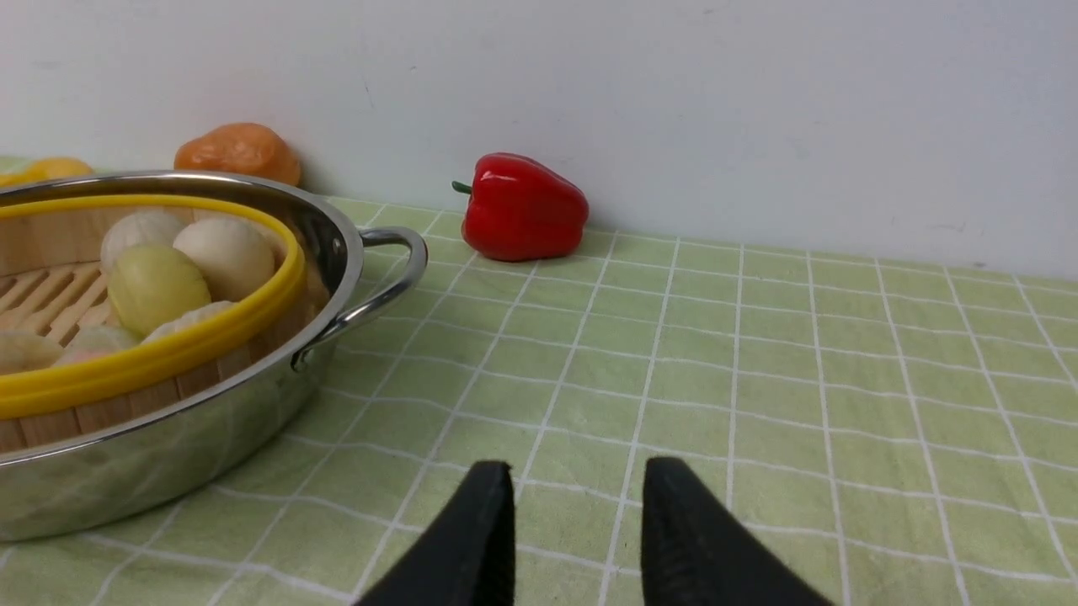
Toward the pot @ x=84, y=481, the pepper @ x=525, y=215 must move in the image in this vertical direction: down.
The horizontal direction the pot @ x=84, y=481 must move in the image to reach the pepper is right.
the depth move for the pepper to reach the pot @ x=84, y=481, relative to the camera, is closer
